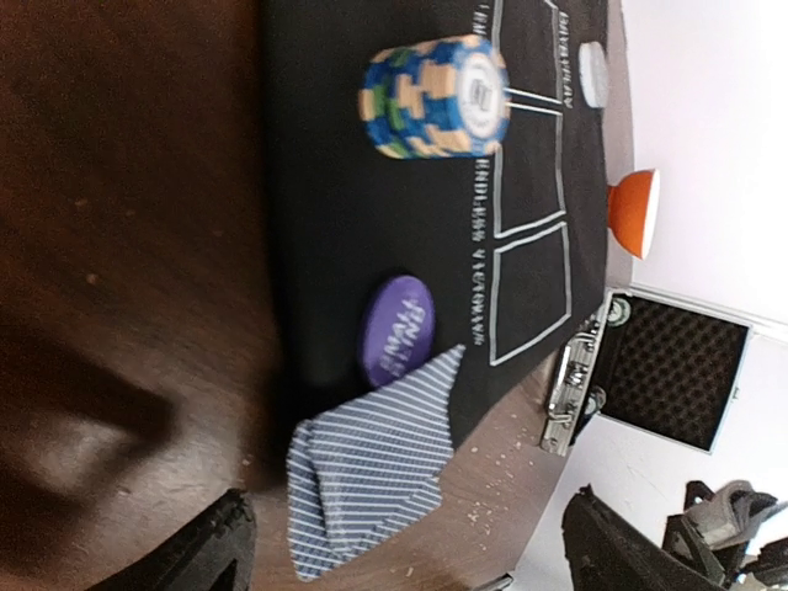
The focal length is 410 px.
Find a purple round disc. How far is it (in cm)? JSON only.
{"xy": [398, 335], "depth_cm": 15.3}
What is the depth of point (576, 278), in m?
0.30
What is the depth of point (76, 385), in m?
0.07
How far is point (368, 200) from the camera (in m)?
0.13
